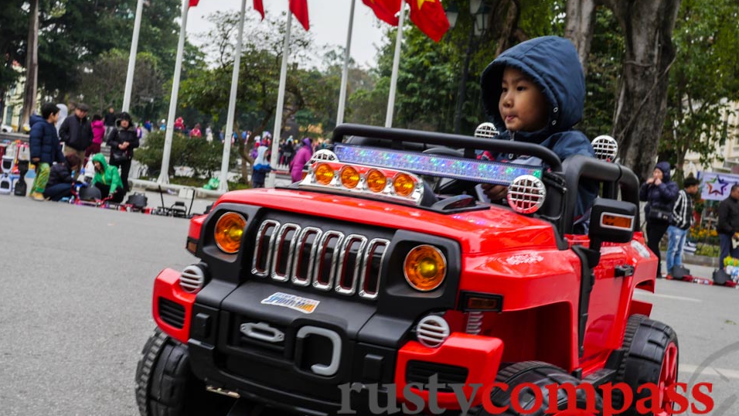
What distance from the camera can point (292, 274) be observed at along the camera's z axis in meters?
2.94

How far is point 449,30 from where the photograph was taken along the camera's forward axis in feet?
91.8

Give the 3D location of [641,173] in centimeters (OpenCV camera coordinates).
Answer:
(533, -67, 1893)

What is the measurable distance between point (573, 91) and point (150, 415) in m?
2.18

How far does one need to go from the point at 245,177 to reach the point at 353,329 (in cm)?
2822

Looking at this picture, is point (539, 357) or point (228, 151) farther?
point (228, 151)

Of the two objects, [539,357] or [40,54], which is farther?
[40,54]

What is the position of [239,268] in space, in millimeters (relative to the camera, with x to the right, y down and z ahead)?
(-405, 189, 2981)

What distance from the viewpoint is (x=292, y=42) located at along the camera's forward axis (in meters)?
35.7

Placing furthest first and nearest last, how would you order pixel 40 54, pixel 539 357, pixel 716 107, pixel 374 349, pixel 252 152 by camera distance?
1. pixel 40 54
2. pixel 252 152
3. pixel 716 107
4. pixel 539 357
5. pixel 374 349

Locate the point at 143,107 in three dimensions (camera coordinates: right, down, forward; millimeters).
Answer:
(-18595, -8232, 78565)

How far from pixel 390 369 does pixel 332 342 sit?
0.19 meters

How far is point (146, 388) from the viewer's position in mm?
3224

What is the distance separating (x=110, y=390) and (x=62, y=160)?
1339 centimetres

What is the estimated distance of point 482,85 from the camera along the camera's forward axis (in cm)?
440

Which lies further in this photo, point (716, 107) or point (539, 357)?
point (716, 107)

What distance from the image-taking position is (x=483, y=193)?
3.78m

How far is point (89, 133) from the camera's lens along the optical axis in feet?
61.2

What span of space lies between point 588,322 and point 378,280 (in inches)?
45.2

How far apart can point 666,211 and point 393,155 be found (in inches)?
551

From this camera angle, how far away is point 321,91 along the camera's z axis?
35039mm

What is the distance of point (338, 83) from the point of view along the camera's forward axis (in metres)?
47.0

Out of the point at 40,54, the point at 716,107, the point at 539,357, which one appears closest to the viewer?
the point at 539,357
